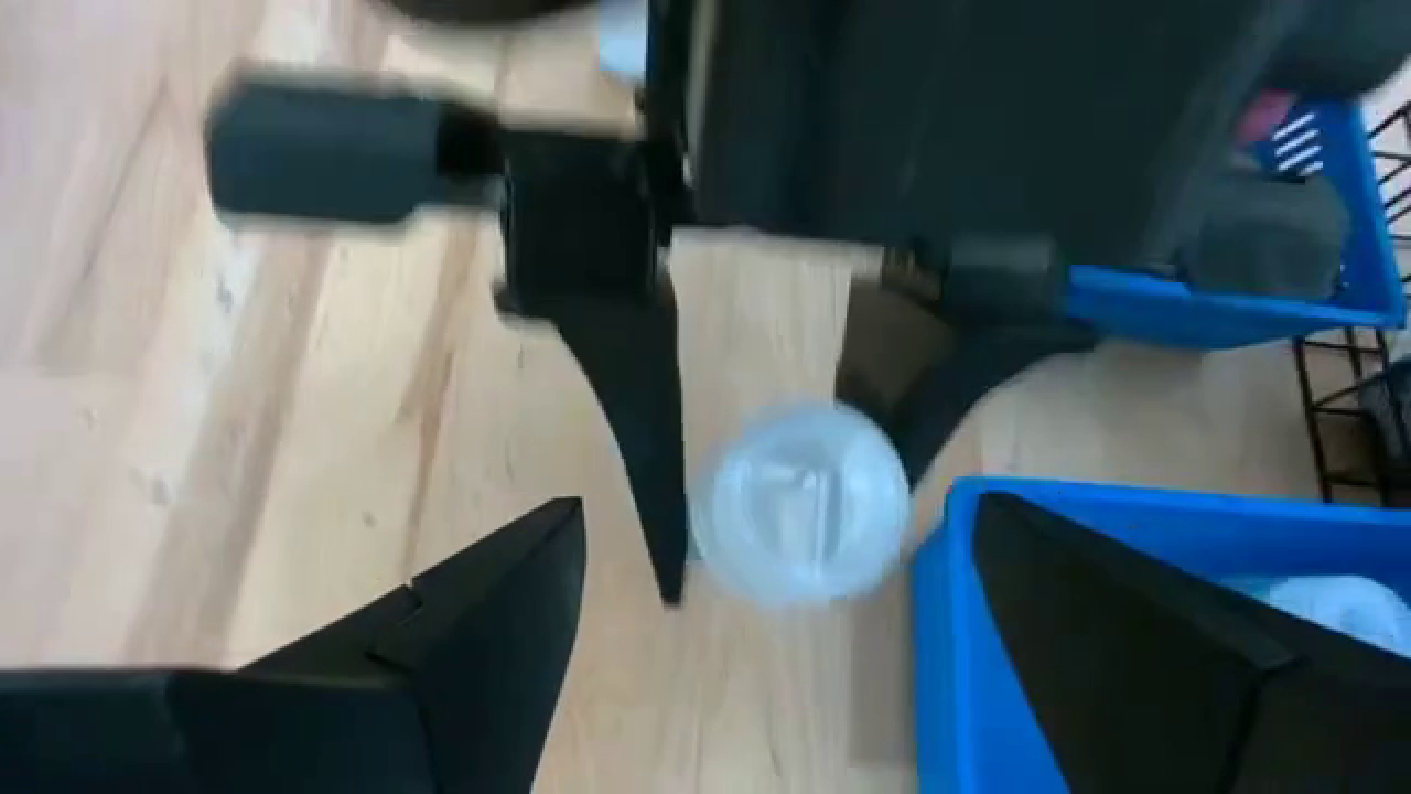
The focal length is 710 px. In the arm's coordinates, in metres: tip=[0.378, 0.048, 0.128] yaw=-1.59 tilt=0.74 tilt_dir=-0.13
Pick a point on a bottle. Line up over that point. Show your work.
Bottle: at (799, 506)
Spot straight below the gripper: (782, 522)
Gap right in the image ≈ 0.002 m
Gap up in the image ≈ 0.001 m
Image right, in the arm's axes = (cos(yaw), sin(yaw)) = (cos(-1.59), sin(-1.59)) = (-0.019, -1.000)
Image up, in the arm's axes = (-sin(yaw), cos(yaw)) = (1.000, -0.019)
Move = gap right × image right + gap up × image up = 0.002 × (-0.019, -1.000) + 0.001 × (1.000, -0.019) = (0.001, -0.002) m
Goal = tip + move = (0.378, 0.048) + (0.001, -0.002) = (0.379, 0.046) m
Distance to move = √(0.001² + (-0.002)²) = 0.002 m
Lined up before the move (within 0.02 m)? 0.002 < 0.02, so yes
